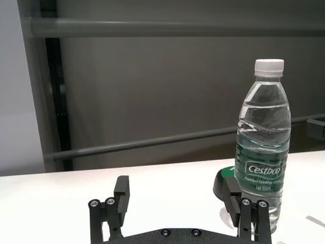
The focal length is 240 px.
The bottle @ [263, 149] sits 26.7 cm from the camera.
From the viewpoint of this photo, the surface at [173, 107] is 96.0 cm away.
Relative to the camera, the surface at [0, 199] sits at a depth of 39.9 cm.
